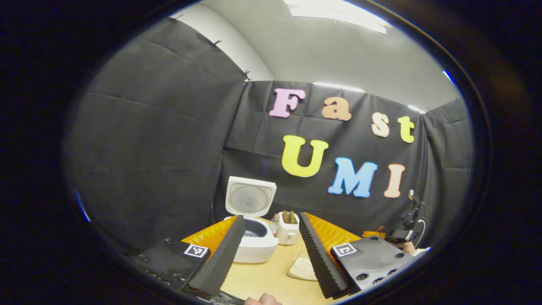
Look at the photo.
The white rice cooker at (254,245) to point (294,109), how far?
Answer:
Roughly 115.7 centimetres
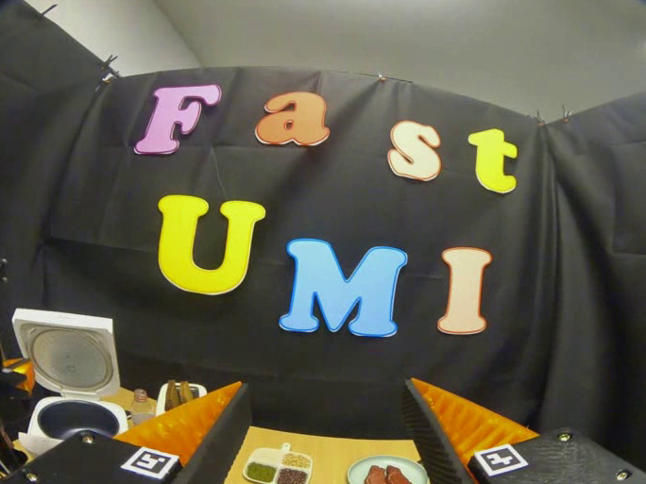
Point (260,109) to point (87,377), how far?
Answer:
Roughly 97.1 centimetres
